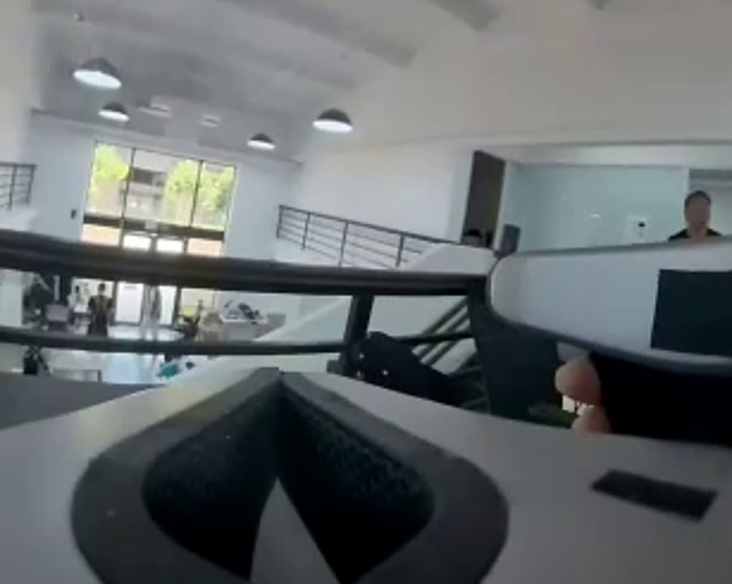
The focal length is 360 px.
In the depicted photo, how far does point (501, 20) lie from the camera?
3.80 meters

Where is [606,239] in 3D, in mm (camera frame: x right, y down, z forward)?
(3632, -609, 5195)

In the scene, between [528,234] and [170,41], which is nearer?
[170,41]

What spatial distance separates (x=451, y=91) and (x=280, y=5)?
2676mm

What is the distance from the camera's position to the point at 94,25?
133.93 inches

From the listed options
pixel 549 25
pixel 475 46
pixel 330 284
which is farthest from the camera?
pixel 475 46

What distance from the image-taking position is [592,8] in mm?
3006

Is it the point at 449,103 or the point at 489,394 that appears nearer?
the point at 489,394

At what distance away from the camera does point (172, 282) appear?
0.76 meters

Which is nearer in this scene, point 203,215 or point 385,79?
point 385,79

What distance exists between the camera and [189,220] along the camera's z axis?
6552 mm

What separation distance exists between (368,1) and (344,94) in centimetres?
260.0

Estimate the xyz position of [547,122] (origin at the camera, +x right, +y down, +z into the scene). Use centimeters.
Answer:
(213.5, -177.8, 374.9)

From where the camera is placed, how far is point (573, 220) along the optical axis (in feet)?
18.13

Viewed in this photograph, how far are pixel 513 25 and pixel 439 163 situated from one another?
210.4 cm

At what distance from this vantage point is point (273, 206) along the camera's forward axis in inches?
292.95

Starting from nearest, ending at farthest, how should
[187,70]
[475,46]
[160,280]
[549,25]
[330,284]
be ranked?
[160,280]
[330,284]
[549,25]
[475,46]
[187,70]

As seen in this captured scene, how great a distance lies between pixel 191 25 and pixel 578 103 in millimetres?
5222

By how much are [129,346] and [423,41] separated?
18.653ft

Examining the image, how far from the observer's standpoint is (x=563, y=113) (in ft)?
11.75

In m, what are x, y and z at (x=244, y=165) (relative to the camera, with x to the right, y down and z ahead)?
(-2.470, -2.574, 6.834)

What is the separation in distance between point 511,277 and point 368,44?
575.1 centimetres

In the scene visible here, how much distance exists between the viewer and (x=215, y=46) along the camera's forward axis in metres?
4.43
